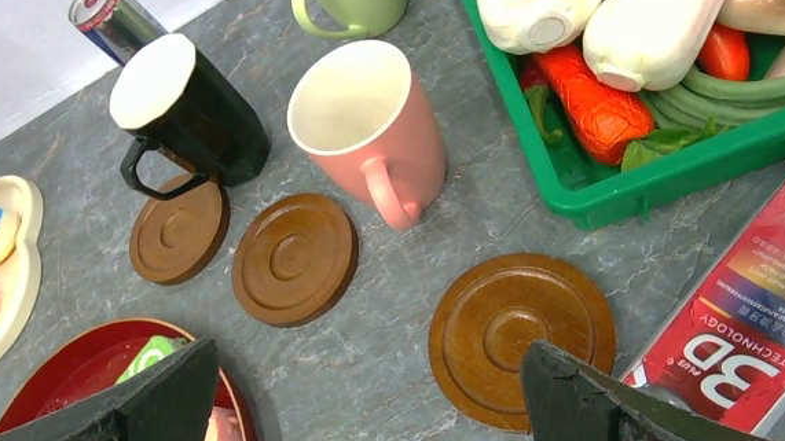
Is the pink mug at column 359, row 110 too wide for the fingers, given they open to 35 millimeters? Return a boolean. Answer: True
Would the robot find the black mug at column 182, row 110 narrow enough for its fingers, which open to 60 millimeters? Return a boolean. Answer: False
The pink mug at column 359, row 110 is the target. Which way does the wooden coaster at column 512, row 301 have to move in the image to reach it, right or left? Answer: left
If you use the pink mug at column 359, row 110 as a reference, is the black mug at column 182, row 110 on the left or the right in the photo? Answer: left
Up or down: where is the wooden coaster at column 512, row 301 in the image relative to the pink mug at column 359, row 110? Answer: down
For the black mug at column 182, row 110 to reach the wooden coaster at column 512, row 301, which vertical direction in the image does it need to move? Answer: down
